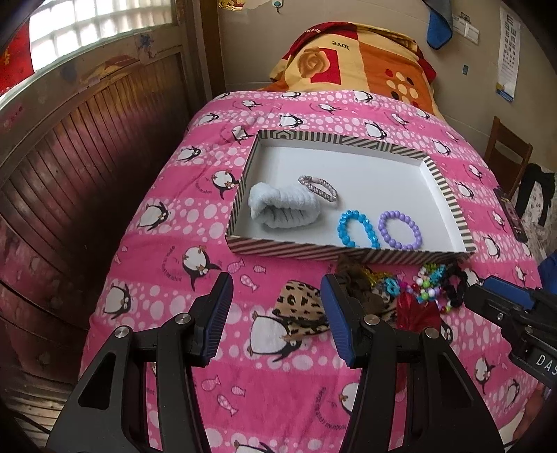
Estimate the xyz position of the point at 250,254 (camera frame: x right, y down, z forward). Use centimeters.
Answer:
(-2.9, 3.0, 24.5)

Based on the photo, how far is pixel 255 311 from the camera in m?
0.205

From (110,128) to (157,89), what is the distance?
19.8 cm

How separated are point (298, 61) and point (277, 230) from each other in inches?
23.00

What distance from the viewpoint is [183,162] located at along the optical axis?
33.7cm

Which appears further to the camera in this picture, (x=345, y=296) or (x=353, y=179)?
(x=353, y=179)

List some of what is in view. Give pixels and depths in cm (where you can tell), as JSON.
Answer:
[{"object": "pale blue fluffy band", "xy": [282, 209]}, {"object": "striped tray", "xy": [348, 249], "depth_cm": 20.9}, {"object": "braided bracelet", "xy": [319, 188]}, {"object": "purple bead bracelet", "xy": [397, 213]}, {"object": "leopard scrunchie", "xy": [299, 307], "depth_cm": 18.6}, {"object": "wooden chair", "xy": [505, 153]}]

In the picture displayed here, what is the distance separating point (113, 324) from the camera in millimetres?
180

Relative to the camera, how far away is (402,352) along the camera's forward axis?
6.1cm

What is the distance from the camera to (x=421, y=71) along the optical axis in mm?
471

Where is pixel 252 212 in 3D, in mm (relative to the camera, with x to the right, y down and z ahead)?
(-26, -18, 239)

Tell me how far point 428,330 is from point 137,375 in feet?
0.373

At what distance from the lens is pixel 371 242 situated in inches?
9.66

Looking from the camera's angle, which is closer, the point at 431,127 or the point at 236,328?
the point at 236,328

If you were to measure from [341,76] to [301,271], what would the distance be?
22.08 inches

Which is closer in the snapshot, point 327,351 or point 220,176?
point 327,351

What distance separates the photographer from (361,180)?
318 mm

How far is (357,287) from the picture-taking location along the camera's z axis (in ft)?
0.606
